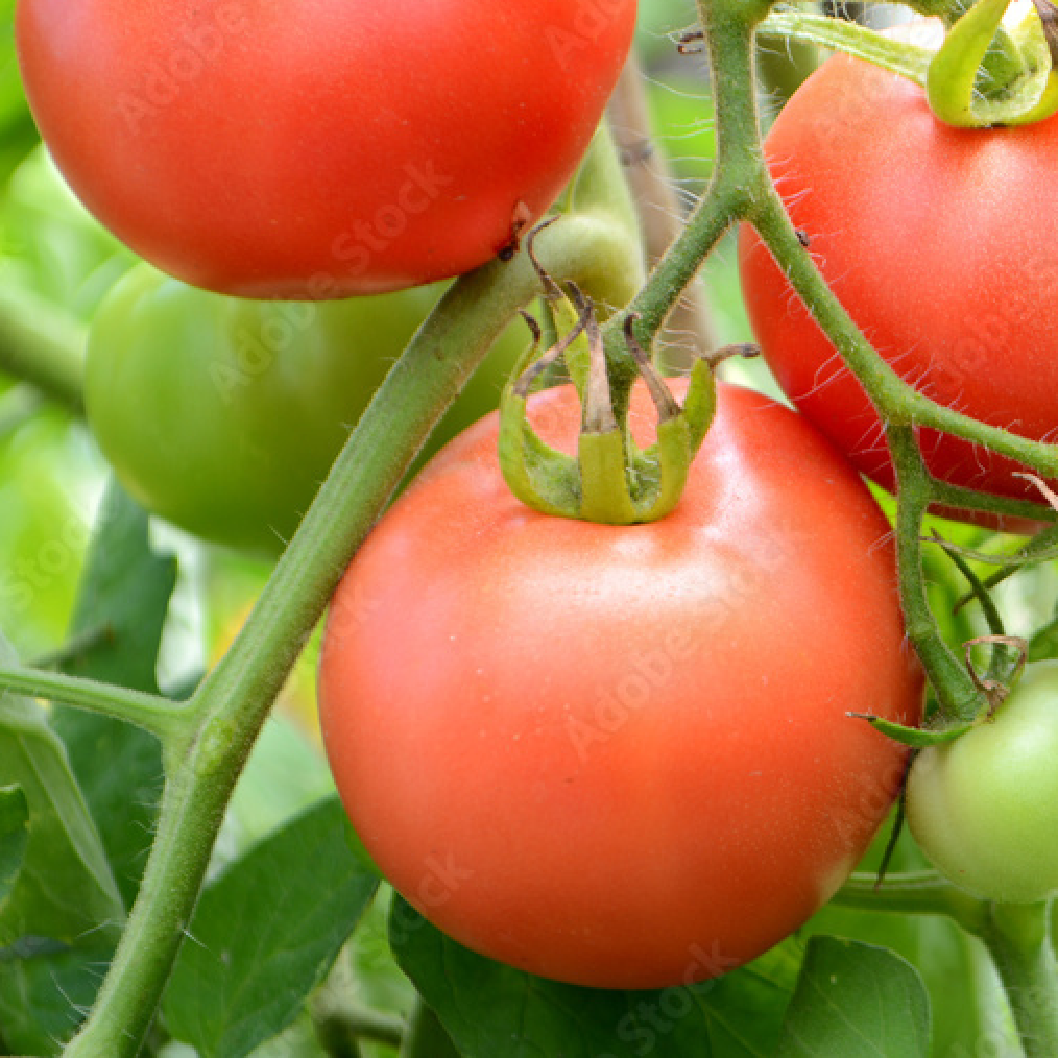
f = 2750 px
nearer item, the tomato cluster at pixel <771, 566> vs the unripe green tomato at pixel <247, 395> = tomato cluster
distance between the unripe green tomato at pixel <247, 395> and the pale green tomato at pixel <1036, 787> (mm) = 138
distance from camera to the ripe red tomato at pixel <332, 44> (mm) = 308
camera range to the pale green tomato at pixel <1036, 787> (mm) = 306
